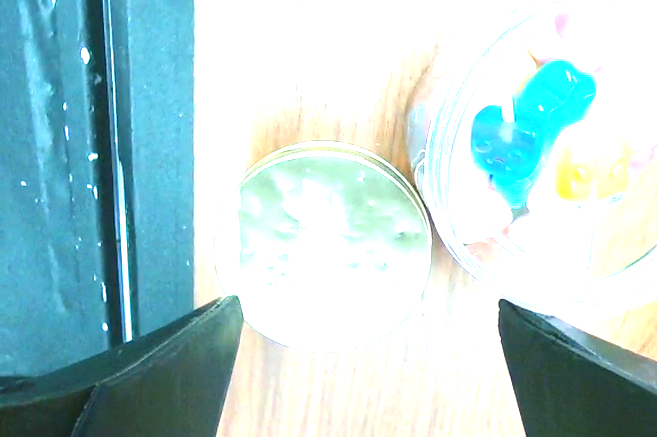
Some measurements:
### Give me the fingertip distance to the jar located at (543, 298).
approx. 5.5 centimetres

